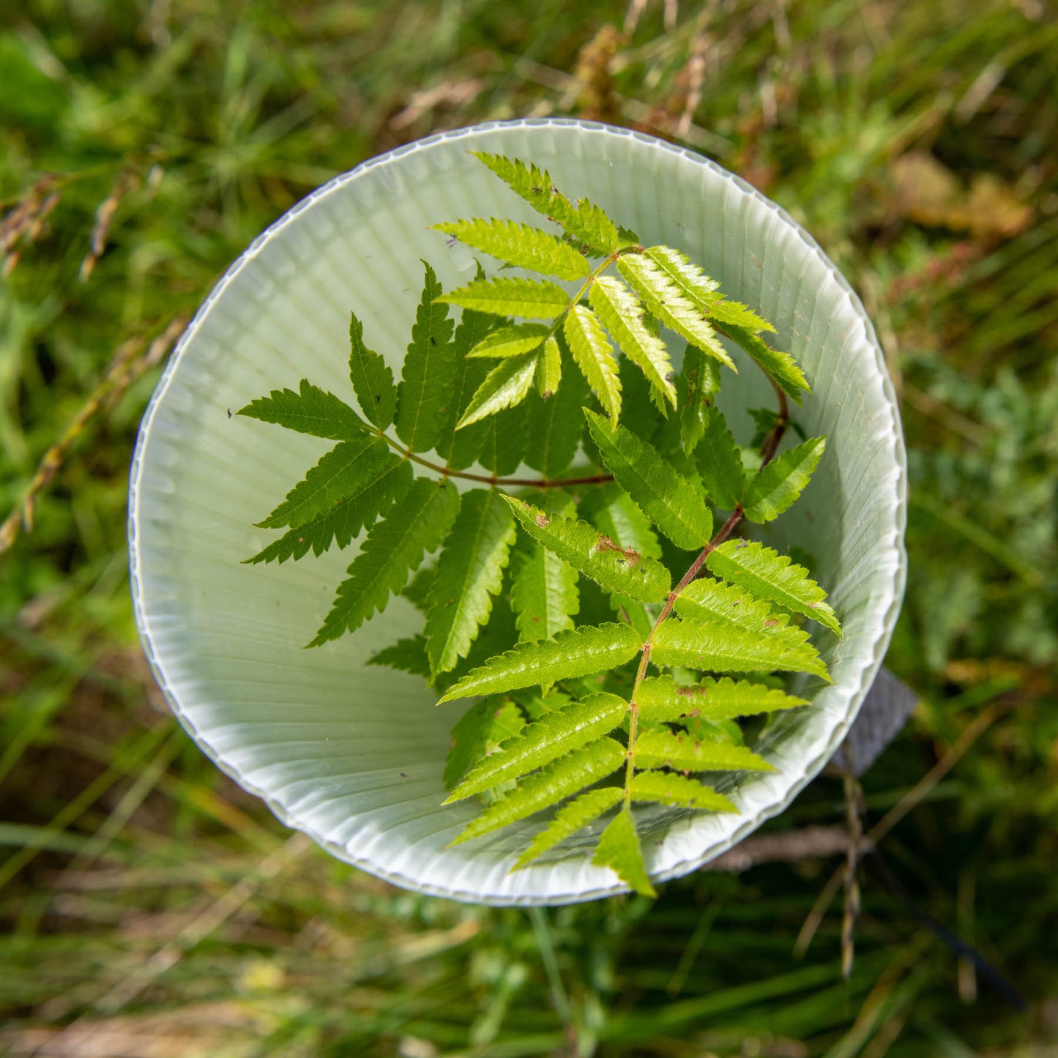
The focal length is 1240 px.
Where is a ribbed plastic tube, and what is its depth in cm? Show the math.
Pixel: (245, 468)
Opposite edges: (171, 701), (832, 268)
Size in pixels = √((832 - 171)² + (701 - 268)²) = 790 px
Actual size ≈ 10.0 cm
Distance from the camera = focal length × actual size / size in pixels = 1240 × 10.0 / 790 = 15.7 cm
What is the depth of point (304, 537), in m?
0.149
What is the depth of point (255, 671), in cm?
15.8
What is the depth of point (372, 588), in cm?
15.1
